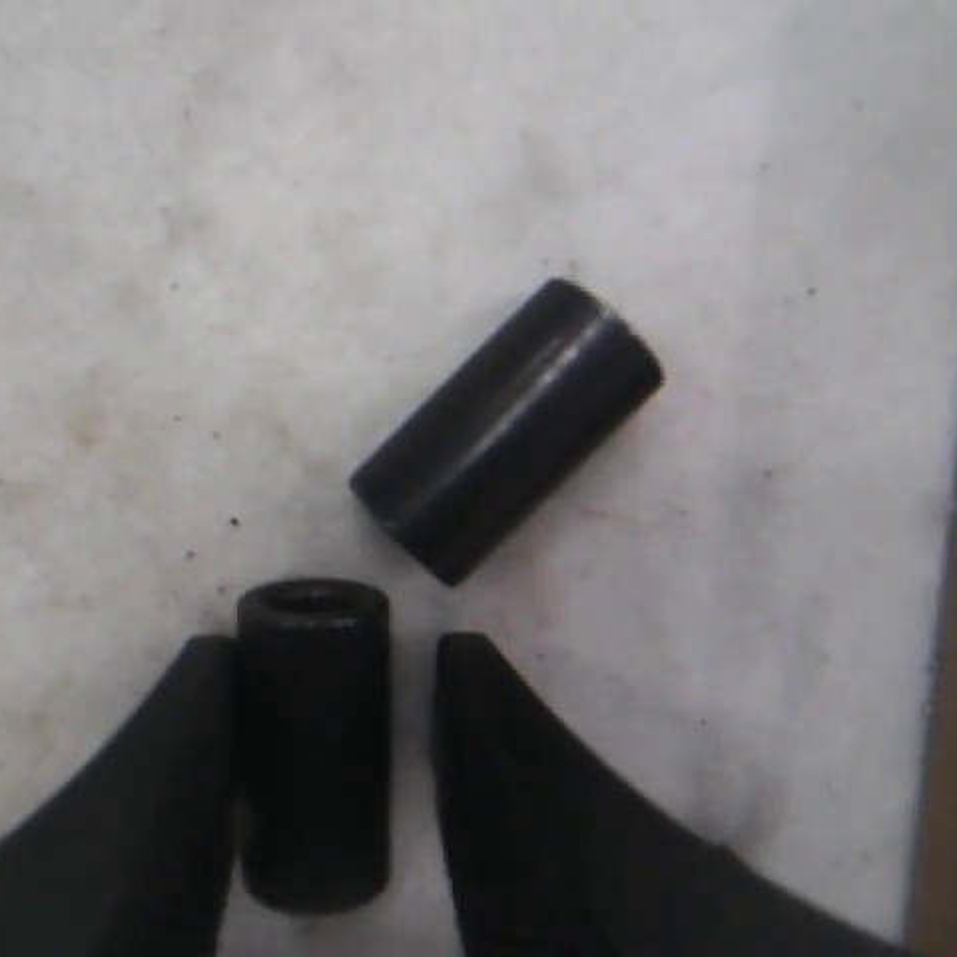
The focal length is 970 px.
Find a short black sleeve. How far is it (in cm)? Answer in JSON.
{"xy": [312, 758], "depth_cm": 10.6}
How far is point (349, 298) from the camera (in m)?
0.121
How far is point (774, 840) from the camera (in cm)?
13.3
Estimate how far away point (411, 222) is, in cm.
12.0
